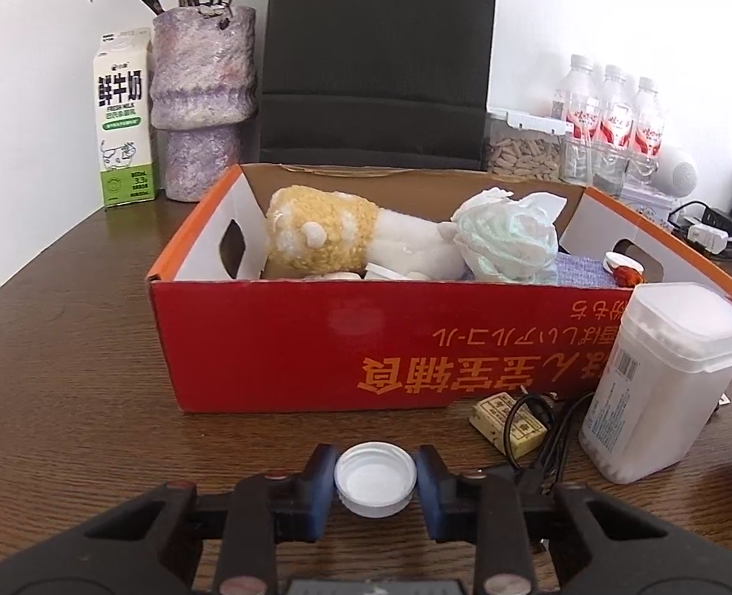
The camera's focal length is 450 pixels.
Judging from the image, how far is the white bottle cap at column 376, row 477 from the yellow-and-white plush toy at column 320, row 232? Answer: distance from the white bottle cap at column 376, row 477 to the yellow-and-white plush toy at column 320, row 232 is roughly 16.0 cm
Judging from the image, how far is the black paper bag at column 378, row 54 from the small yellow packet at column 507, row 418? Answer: distance from the black paper bag at column 378, row 54 to the small yellow packet at column 507, row 418 is roughly 42.5 cm
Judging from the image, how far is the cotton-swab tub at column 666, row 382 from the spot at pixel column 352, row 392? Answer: distance from the cotton-swab tub at column 666, row 382 to the spot at pixel column 352, row 392 is roughly 13.5 cm
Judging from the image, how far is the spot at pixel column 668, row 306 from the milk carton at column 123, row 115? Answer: distance from the spot at pixel column 668, row 306 to the milk carton at column 123, row 115 is roughly 58.3 cm
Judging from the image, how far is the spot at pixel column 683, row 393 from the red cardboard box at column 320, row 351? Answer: distance from the spot at pixel column 683, row 393 to the red cardboard box at column 320, row 351 is roughly 15.1 cm
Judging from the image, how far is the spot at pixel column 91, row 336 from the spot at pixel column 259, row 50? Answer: distance from the spot at pixel column 91, row 336 to the spot at pixel column 259, row 50 is roughly 41.8 cm
